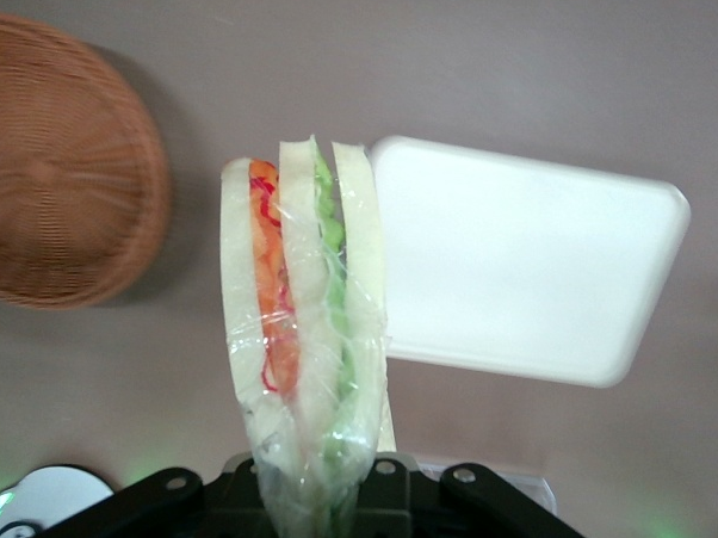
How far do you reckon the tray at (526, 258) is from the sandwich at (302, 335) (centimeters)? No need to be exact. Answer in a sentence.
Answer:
It comes to 49 cm.
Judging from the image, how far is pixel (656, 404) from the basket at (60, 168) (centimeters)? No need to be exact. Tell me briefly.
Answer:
Estimated: 80 cm.
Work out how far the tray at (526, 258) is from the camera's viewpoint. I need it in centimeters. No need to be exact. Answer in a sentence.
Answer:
It's 56 cm away.
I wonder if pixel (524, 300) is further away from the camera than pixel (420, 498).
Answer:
yes
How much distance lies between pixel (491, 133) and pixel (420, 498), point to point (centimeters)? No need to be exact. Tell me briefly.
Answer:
48 cm or so.
